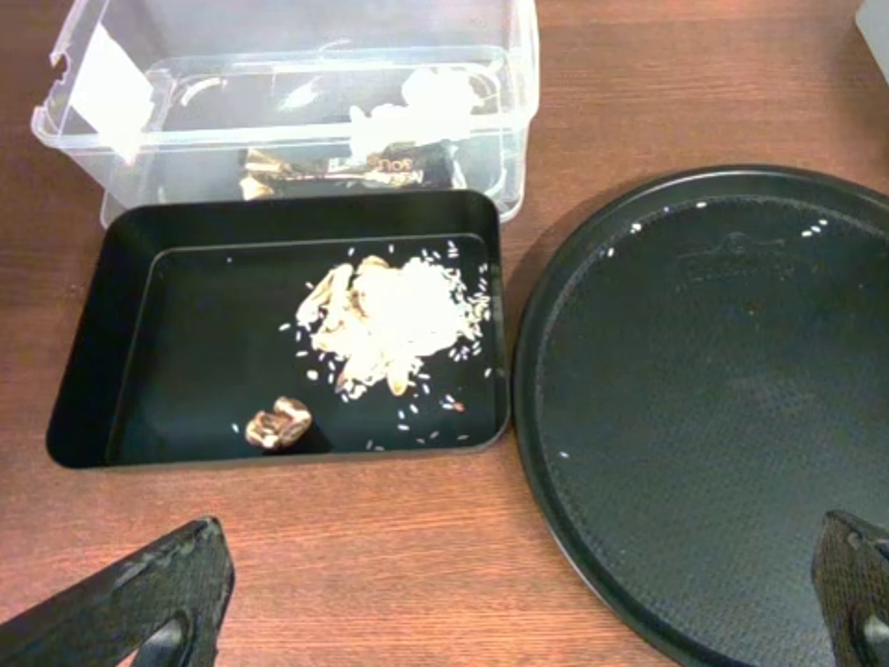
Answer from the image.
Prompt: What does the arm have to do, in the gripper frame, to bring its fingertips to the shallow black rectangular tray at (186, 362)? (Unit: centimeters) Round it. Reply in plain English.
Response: Measured from the fingertips in the end effector's frame, the shallow black rectangular tray at (186, 362) lies 23 cm to the left, 12 cm down and 28 cm forward.

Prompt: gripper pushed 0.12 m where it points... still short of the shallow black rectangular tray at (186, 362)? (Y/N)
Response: Y.

